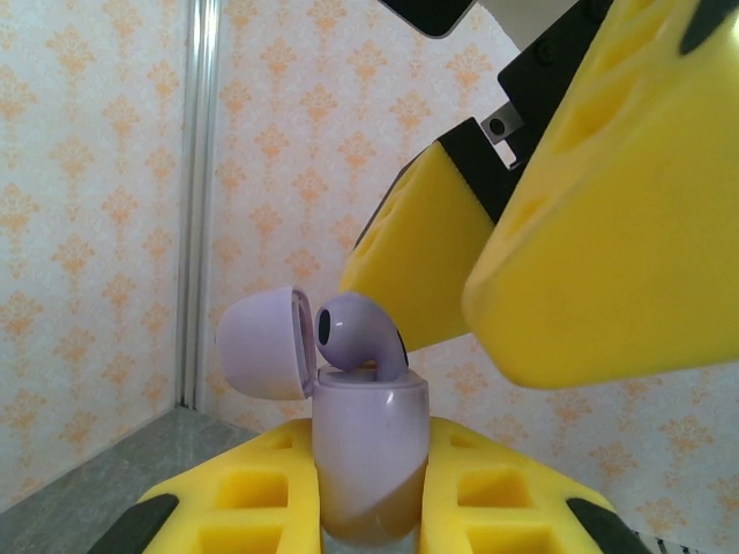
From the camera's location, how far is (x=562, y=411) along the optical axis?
62.7 cm

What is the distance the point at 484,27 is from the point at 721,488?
26.32 inches

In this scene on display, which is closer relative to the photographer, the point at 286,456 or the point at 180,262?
the point at 286,456

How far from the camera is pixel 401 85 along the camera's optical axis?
2.062 feet

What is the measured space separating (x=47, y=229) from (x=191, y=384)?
375 millimetres

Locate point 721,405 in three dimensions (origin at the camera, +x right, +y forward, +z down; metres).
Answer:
(0.448, 0.565, 0.160)

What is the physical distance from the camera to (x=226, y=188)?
29.20 inches

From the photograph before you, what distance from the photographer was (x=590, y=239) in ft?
0.154

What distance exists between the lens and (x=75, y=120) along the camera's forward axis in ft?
1.798

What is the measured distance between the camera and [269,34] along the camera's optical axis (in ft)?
2.220

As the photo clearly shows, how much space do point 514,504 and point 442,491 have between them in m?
0.012

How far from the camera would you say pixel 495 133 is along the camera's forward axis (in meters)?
0.150

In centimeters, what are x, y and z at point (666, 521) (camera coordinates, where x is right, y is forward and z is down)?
(40.7, 60.5, 32.7)

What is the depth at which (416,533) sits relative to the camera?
0.234 ft

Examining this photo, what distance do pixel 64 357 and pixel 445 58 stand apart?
644 millimetres

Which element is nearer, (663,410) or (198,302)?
(663,410)

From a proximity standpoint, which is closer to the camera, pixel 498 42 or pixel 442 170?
pixel 442 170
